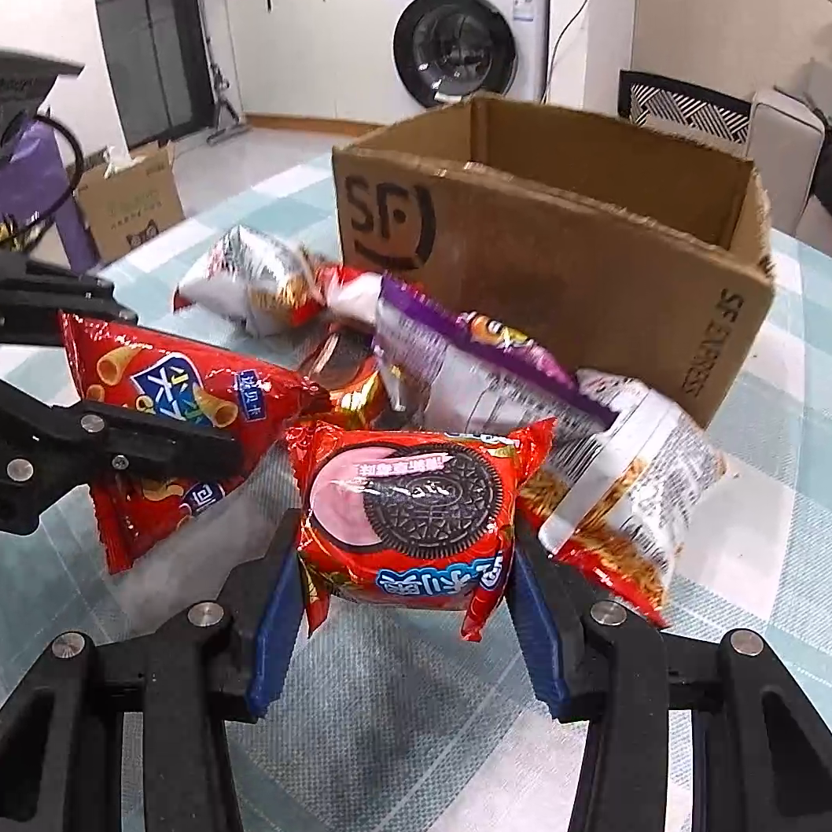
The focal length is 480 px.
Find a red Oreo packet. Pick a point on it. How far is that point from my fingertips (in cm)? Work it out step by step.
Where the fingertips would meet: at (407, 539), depth ≈ 12.9 cm
Red Oreo packet: at (406, 515), depth ≈ 10.2 cm
Forward = object depth − fingertip depth = 10.2 − 12.9 = -2.7 cm
Right of the fingertips ≈ -0.1 cm
Down from the fingertips ≈ -1.3 cm
Straight-line distance = √(forward² + right² + down²) = √((-2.7)² + (-0.1)² + (-1.3)²) = 3.0 cm
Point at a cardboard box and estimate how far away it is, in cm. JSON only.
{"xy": [620, 242], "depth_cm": 16.3}
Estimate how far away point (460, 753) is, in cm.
13.5
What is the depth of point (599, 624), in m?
0.07
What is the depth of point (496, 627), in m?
0.17
